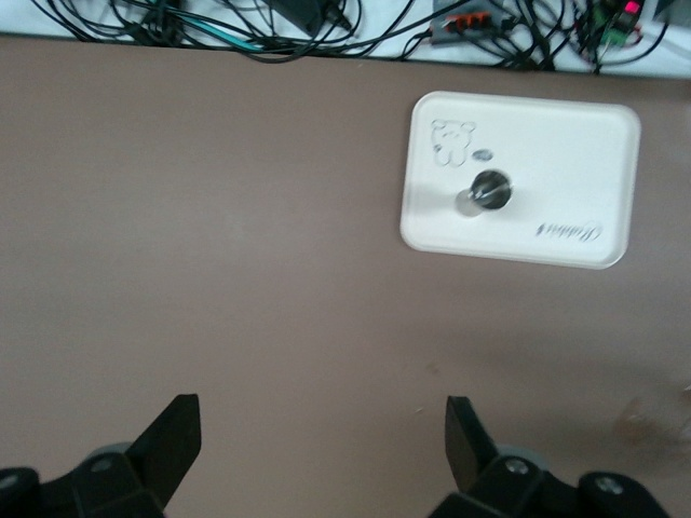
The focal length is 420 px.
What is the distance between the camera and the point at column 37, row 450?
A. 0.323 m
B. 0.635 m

B

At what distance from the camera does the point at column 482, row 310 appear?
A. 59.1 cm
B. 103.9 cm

A

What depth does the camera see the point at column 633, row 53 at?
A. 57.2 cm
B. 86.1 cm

A

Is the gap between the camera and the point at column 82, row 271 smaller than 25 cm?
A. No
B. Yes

A

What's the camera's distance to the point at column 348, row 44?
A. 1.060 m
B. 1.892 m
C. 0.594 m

C

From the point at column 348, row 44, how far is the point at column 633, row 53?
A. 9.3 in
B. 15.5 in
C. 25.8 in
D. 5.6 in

B

